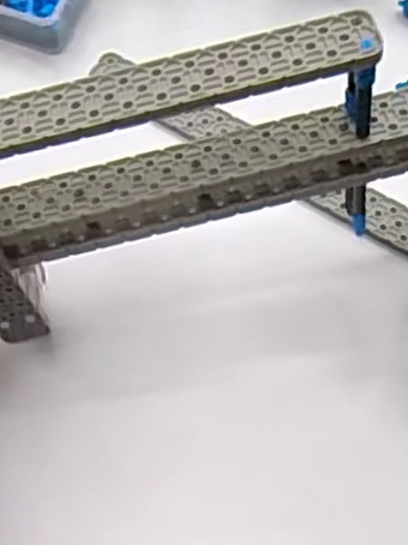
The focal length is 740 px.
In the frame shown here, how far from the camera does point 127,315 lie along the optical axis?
1.313ft

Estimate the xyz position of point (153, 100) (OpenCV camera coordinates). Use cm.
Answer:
(-1.8, -6.1, 28.3)

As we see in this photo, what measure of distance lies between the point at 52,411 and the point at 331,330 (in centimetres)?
15.5

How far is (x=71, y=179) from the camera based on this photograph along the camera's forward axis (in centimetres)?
32.8

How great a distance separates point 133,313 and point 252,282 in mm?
66

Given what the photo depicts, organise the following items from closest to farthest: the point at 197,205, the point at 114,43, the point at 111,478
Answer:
the point at 197,205
the point at 111,478
the point at 114,43

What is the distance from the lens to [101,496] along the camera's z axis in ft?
1.223

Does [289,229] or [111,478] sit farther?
[289,229]

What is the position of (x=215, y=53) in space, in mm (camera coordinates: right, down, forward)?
(5, -80, 291)

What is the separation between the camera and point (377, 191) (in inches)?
16.94

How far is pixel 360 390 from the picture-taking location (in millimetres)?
390

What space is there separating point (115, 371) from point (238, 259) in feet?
0.295

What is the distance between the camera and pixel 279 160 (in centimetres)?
31.6

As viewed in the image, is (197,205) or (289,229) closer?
(197,205)

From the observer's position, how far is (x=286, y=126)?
1.066 feet

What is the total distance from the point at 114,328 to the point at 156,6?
217mm

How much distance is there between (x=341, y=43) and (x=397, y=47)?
8.81 inches

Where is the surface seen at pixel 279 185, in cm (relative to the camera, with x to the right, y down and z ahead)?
(3.3, -3.7, 33.6)

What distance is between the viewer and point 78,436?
0.379m

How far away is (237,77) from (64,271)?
0.159m

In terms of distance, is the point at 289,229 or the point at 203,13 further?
the point at 203,13

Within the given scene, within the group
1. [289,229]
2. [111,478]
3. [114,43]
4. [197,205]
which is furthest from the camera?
[114,43]

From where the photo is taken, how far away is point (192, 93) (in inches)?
11.12
